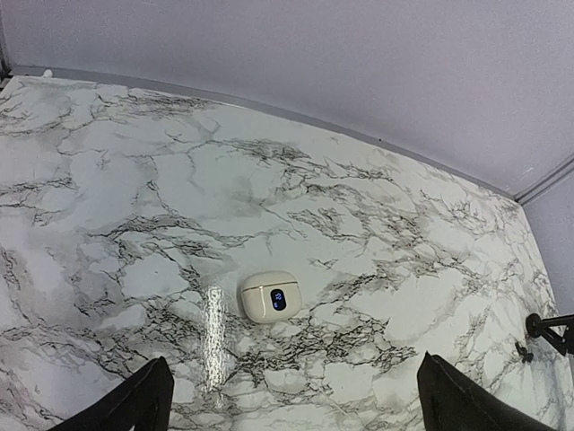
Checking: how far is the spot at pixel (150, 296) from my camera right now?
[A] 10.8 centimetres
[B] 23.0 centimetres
[B]
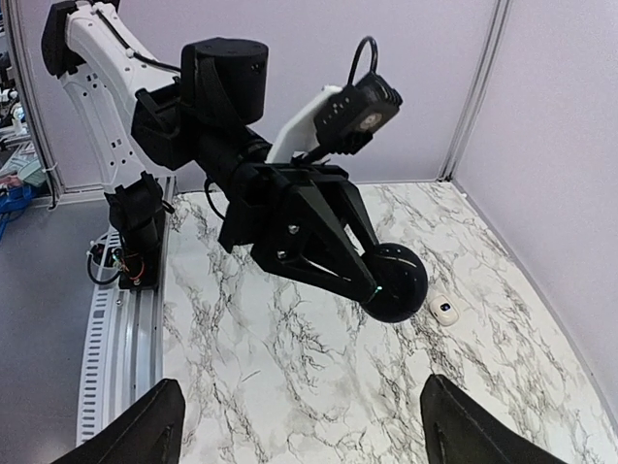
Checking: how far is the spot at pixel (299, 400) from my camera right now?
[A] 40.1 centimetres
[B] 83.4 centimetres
[A]
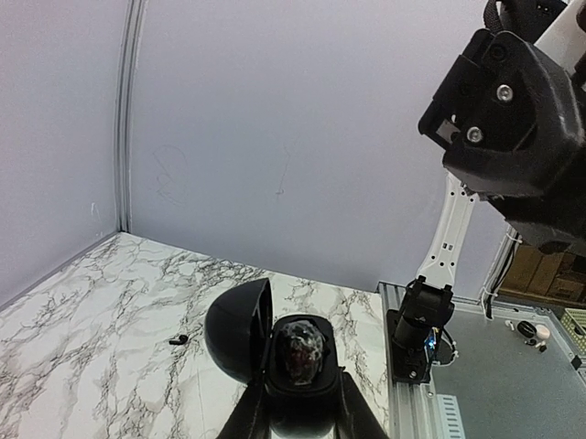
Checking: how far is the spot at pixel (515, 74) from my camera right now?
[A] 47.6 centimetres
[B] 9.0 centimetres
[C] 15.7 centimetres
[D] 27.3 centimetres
[B]
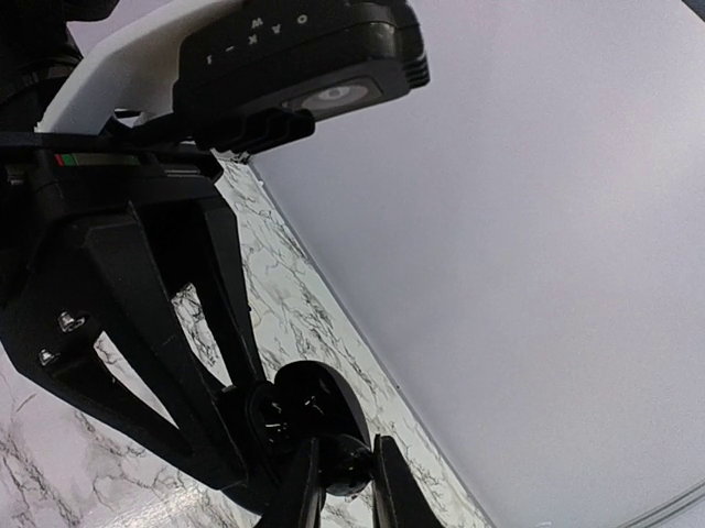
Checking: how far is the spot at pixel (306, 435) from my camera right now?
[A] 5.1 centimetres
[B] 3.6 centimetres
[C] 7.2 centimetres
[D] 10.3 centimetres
[D]
